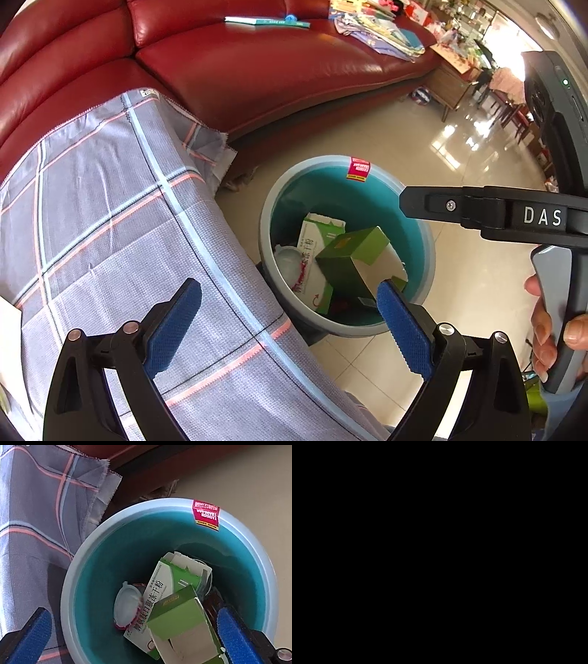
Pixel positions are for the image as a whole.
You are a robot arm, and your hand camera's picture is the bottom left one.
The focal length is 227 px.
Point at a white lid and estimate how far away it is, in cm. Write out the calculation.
Position in the image: (126, 606)
Edges: (116, 625), (136, 587)
Span in pixels = sqrt((136 - 116)^2 + (625 - 587)^2) = 43 px
Real span: about 7.1 cm
Depth = focal length * real span / span in pixels = 227 * 7.1 / 43 = 37.5 cm
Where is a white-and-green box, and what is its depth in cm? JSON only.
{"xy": [168, 580], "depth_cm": 33.0}
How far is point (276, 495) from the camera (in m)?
0.640
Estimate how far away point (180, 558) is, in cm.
33.5
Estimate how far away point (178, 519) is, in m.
0.271
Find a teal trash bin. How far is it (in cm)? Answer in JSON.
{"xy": [68, 591], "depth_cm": 24.9}
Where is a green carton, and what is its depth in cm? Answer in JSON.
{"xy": [181, 619], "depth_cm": 21.8}
